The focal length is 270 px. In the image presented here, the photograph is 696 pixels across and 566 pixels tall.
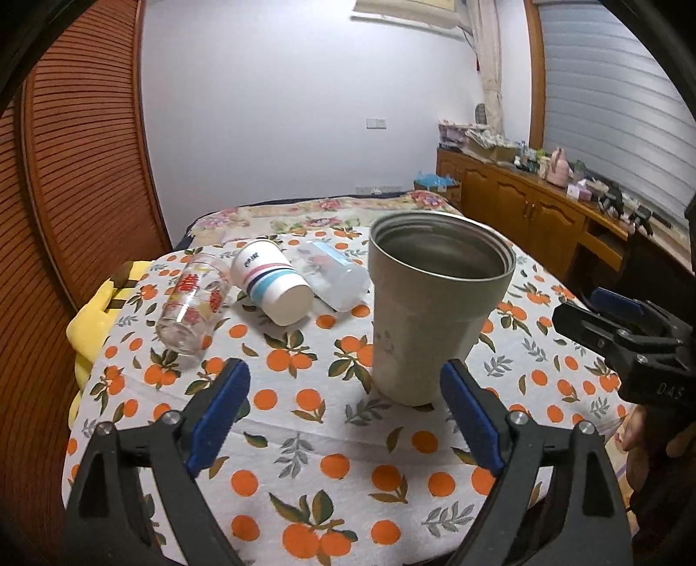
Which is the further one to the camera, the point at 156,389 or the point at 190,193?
the point at 190,193

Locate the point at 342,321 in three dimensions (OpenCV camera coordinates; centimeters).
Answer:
(-0.5, 3.5, 28.6)

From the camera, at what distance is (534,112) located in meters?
1.28

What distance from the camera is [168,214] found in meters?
1.92

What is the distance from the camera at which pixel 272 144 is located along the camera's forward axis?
6.063ft

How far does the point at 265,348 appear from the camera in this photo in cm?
25.2

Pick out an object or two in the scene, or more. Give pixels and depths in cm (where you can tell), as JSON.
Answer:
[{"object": "beige steel tumbler", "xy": [429, 318], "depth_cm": 13.1}, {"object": "yellow cloth", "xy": [94, 331]}, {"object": "clear plastic cup", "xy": [333, 275]}, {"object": "printed glass", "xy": [192, 303]}, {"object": "orange-print tablecloth", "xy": [331, 462], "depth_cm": 16.3}, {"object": "striped paper cup", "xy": [272, 283], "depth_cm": 25.3}]

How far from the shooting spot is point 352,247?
42.0 centimetres

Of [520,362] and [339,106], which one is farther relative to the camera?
[339,106]

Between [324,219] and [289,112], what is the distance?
121.5 cm

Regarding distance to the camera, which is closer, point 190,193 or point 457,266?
point 457,266

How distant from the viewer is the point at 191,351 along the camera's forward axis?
0.23 metres

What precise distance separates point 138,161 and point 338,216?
101.6cm

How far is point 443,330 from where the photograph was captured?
13.7 cm

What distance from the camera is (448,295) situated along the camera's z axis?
0.389ft

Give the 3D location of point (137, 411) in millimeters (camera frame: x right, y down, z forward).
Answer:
(-198, 116, 175)

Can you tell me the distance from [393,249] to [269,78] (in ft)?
7.08

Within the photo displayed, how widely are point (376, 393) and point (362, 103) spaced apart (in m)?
2.24
